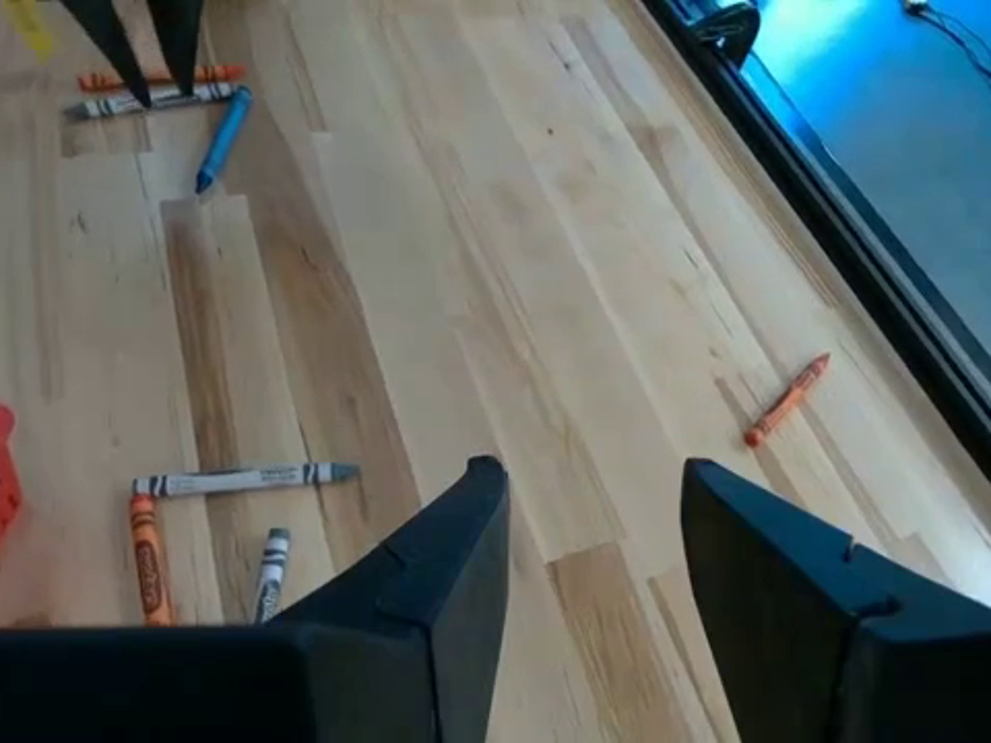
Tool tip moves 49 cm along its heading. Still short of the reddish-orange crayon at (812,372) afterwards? no
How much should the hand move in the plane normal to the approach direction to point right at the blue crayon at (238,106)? left by 19.8 cm, then up by 6.5 cm
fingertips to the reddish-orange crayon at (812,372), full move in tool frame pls right by 14.9 cm, then down by 8.4 cm, then forward by 27.7 cm
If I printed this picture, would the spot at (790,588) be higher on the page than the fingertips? no
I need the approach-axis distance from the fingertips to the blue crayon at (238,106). ~33.9 cm
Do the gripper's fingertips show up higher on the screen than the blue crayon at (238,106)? no
